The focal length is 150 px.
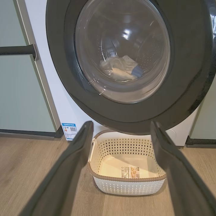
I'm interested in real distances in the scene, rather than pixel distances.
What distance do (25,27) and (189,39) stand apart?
50.7cm

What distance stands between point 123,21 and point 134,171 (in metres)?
0.585

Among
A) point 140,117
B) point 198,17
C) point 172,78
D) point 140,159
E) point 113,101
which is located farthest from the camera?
point 140,159

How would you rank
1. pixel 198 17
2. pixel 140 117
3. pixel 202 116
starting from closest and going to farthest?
1. pixel 198 17
2. pixel 140 117
3. pixel 202 116

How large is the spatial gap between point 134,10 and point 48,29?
10.42 inches

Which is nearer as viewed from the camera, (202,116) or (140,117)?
(140,117)

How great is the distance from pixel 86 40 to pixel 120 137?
425mm

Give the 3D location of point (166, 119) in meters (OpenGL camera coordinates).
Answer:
(0.155, -0.031, -0.382)

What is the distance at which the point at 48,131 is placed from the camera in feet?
2.566

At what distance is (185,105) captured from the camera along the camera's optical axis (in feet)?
1.081

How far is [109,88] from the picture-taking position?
0.528m

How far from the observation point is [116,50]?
51.2cm

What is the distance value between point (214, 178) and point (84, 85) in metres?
0.652

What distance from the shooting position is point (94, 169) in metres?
0.575

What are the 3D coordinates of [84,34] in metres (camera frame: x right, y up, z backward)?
(-0.077, 0.241, -0.485)

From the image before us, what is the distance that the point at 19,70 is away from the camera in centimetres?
59.7

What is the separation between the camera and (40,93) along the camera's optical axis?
645 millimetres

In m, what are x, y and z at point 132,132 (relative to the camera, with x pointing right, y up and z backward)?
(0.081, -0.080, -0.472)

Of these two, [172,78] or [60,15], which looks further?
[60,15]

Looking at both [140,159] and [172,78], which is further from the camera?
[140,159]

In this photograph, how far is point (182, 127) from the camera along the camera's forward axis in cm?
62.9

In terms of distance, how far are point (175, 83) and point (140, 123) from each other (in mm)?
169

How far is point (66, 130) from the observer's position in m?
0.757
